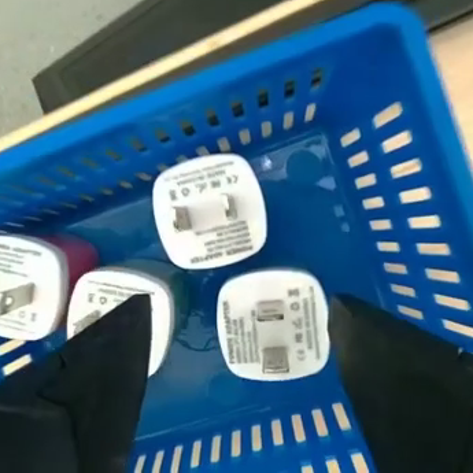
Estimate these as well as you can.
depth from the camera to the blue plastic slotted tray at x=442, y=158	92mm
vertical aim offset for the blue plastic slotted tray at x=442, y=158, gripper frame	up 38mm
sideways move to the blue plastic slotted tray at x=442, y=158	right 41mm
